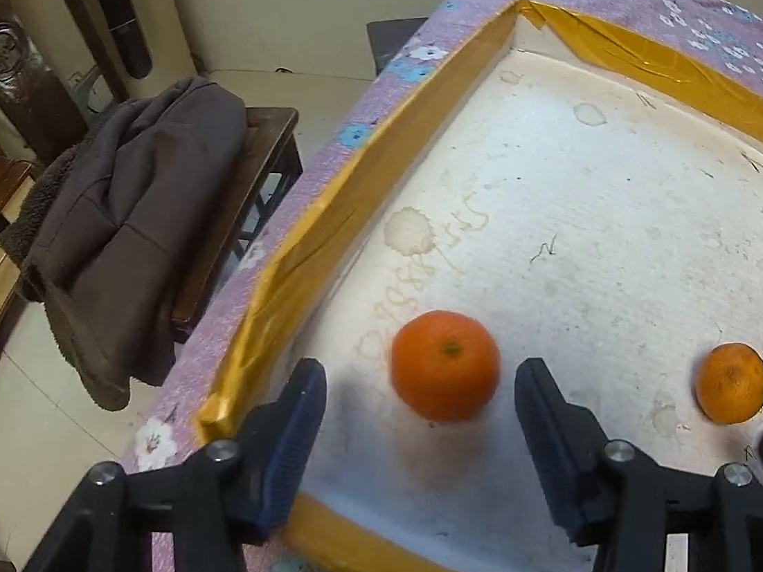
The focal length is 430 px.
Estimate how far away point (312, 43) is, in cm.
148.9
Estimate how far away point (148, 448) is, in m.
0.125
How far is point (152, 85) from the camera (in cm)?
135.3
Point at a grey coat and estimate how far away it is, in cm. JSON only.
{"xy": [142, 209], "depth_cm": 47.0}
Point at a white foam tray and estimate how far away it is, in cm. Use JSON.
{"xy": [668, 209], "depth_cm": 19.5}
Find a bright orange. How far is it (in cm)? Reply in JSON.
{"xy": [444, 365], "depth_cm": 11.9}
